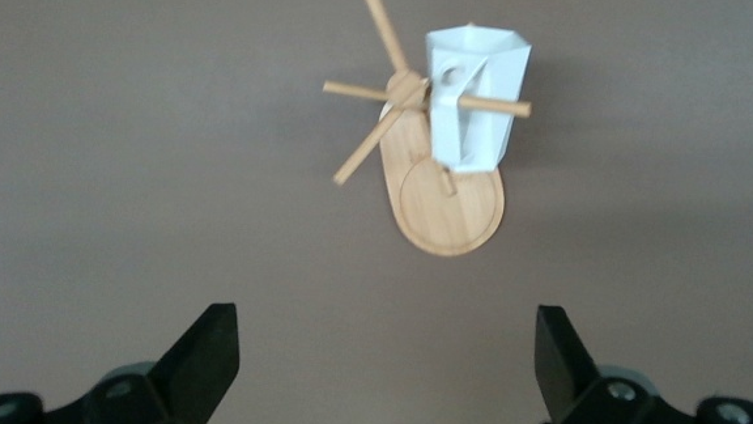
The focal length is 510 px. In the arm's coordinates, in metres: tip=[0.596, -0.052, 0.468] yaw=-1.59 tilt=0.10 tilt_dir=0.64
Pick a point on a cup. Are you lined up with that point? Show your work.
Cup: pixel (473, 92)
Spot straight below the gripper: (433, 191)
Gap right in the picture ~ 0.040 m
Gap up in the picture ~ 0.099 m
Picture right, in the arm's axes = (cos(yaw), sin(yaw)) = (cos(-1.59), sin(-1.59)) = (-0.019, -1.000)
Picture up, in the arm's axes = (-sin(yaw), cos(yaw)) = (1.000, -0.019)
Move = gap right * picture right + gap up * picture up = 0.040 * (-0.019, -1.000) + 0.099 * (1.000, -0.019) = (0.098, -0.042) m
Goal = tip + move = (0.596, -0.052) + (0.098, -0.042) = (0.694, -0.094) m
Length of the move = sqrt(0.098**2 + (-0.042)**2) = 0.107 m
Lined up (within 0.02 m)? 0.107 >= 0.02, so no
